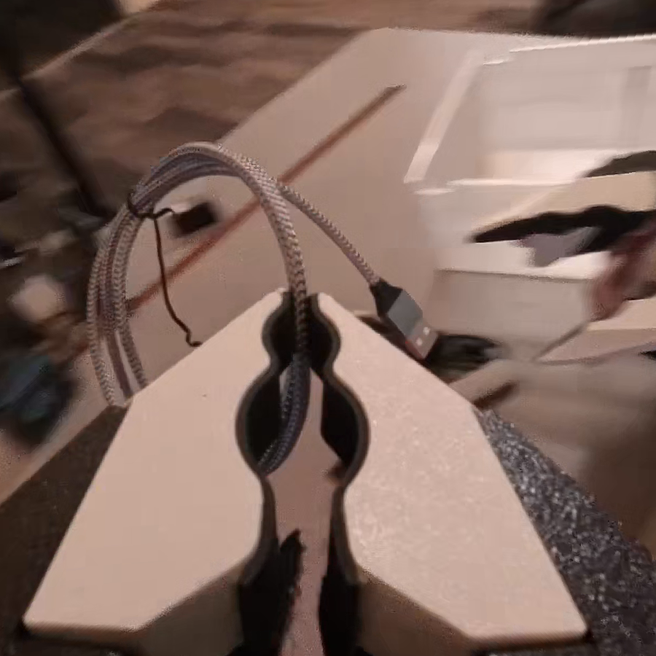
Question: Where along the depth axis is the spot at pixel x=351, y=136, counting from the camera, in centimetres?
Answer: 75.2 centimetres

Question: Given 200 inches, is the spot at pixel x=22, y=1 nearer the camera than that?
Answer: yes

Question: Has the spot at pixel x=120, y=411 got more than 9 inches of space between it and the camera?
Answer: no

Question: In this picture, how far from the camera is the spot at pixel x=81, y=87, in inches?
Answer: 130.7 inches

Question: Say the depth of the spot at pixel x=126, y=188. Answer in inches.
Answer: 92.4 inches

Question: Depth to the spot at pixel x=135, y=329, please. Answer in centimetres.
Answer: 59.2 centimetres

